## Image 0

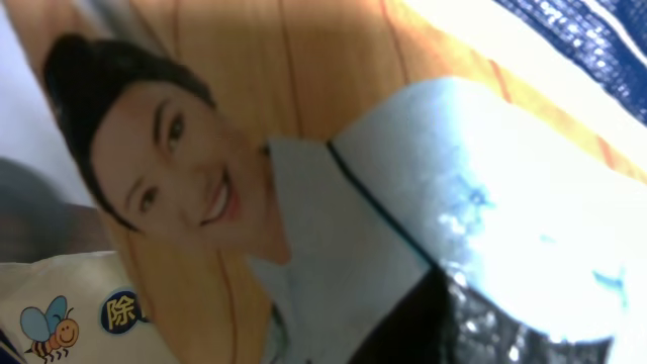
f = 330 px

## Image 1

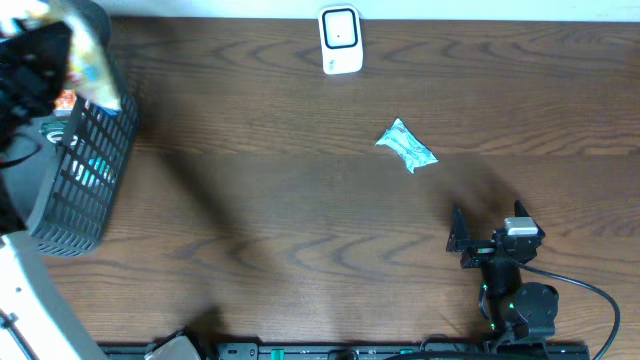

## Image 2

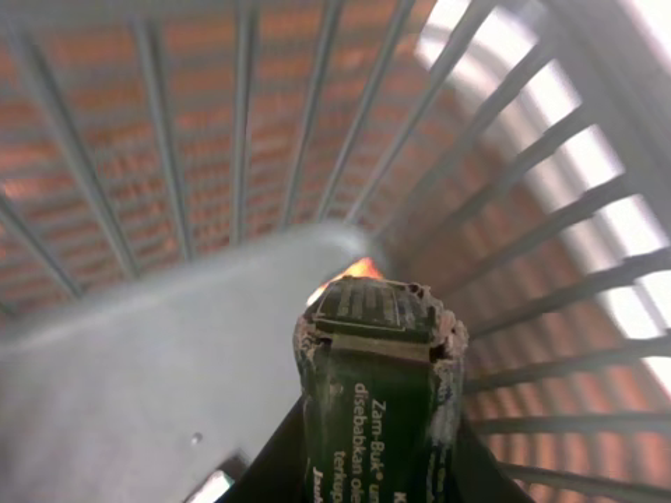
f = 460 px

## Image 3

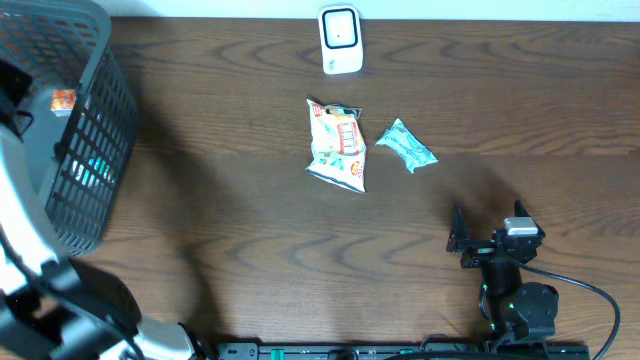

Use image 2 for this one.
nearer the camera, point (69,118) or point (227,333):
point (69,118)
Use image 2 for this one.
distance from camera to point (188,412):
30.9 cm
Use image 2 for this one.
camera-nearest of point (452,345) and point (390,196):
point (452,345)
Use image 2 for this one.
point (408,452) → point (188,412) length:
27.9 cm
